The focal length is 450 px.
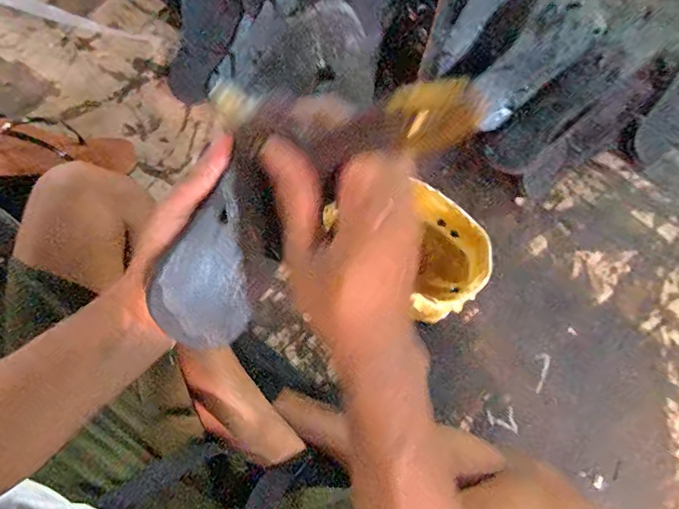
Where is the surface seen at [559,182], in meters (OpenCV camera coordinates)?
(0.314, -0.104, 0.679)

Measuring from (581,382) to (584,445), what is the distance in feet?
0.24

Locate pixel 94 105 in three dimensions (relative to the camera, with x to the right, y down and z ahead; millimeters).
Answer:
(-394, -240, 694)

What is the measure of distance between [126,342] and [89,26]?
26.79 inches

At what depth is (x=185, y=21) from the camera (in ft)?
2.32

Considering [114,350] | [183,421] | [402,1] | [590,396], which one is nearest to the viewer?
[114,350]

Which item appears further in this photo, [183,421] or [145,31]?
[145,31]

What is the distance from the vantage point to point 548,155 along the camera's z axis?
634 mm

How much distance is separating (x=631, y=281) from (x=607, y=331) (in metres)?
0.08

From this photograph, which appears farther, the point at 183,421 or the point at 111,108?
the point at 111,108

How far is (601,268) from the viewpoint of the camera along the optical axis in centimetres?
64.5

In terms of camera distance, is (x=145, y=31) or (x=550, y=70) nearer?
(x=550, y=70)

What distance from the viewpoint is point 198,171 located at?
277 millimetres

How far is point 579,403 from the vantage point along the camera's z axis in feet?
1.92

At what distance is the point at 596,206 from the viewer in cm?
67.5

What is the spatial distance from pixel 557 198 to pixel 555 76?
0.542 feet

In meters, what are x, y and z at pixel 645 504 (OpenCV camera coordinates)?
(0.347, 0.285, 0.547)

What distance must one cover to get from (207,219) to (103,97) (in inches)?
22.65

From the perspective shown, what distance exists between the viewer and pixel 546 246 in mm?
651

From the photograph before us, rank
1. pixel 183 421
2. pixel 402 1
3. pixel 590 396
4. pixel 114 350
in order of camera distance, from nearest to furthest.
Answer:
1. pixel 114 350
2. pixel 183 421
3. pixel 590 396
4. pixel 402 1

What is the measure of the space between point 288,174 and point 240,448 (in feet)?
1.05

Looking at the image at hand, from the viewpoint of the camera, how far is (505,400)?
1.908 feet

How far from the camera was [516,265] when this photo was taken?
638 millimetres
